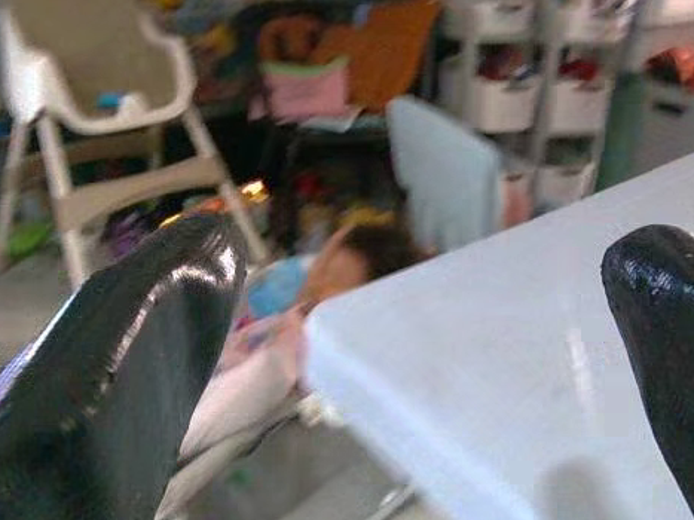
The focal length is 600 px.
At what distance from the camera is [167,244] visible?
0.276 feet

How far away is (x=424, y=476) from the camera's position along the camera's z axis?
25.7 cm

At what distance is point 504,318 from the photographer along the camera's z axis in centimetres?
31.3

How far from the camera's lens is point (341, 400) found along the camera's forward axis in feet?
0.991

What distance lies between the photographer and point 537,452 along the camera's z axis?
9.20 inches

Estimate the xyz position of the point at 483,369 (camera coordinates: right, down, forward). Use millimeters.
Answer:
(63, 50, 278)

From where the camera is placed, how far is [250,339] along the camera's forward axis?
98.6 centimetres

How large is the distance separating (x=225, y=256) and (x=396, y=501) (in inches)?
40.42

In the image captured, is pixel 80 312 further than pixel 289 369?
No

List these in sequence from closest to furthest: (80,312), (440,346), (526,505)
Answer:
(80,312) < (526,505) < (440,346)

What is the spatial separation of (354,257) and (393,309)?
668 millimetres

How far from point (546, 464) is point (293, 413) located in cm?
69.7

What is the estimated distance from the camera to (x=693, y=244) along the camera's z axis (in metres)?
0.086

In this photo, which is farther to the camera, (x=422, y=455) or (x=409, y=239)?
(x=409, y=239)

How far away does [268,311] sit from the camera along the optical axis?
1.060 metres

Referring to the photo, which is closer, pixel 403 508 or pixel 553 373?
pixel 553 373

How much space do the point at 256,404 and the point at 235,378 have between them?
0.056 meters

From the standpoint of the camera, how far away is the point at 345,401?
0.978 ft

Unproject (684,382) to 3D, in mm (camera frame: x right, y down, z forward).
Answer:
(45, 16, 79)

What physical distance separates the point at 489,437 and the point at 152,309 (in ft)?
0.653

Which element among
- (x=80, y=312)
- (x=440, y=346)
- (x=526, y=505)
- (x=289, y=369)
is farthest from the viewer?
(x=289, y=369)

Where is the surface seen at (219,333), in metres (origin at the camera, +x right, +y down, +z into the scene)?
(-0.019, 0.011, 0.091)

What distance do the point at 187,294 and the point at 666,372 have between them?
0.220ft
